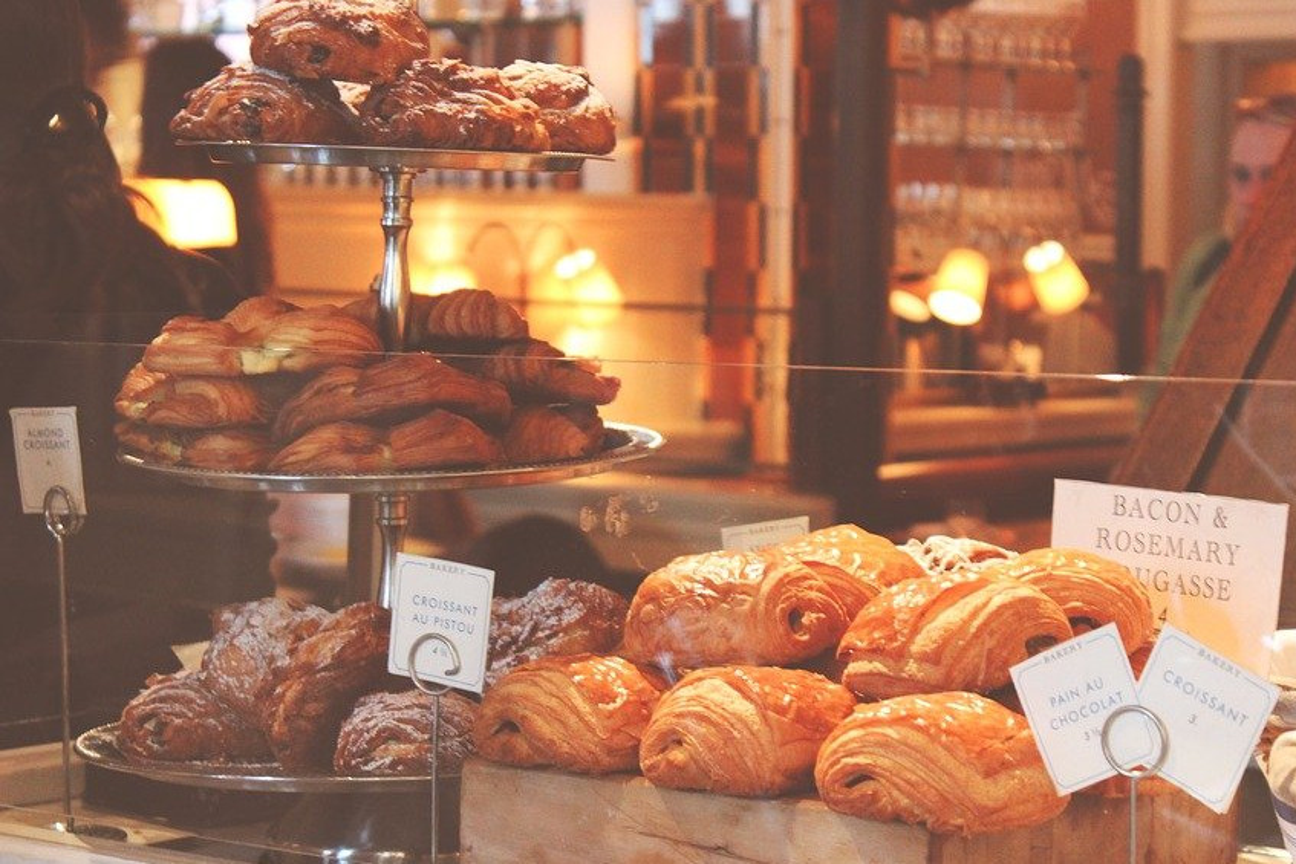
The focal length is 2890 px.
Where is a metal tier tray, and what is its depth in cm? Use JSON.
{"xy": [453, 479], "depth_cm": 176.6}
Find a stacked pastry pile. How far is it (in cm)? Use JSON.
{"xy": [842, 717], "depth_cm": 152.1}
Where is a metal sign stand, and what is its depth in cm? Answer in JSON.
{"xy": [63, 529], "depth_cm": 185.3}
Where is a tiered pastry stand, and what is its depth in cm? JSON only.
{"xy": [364, 485], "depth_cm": 175.1}
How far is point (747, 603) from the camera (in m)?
1.577
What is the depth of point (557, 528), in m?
1.731
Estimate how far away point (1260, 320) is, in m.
2.311
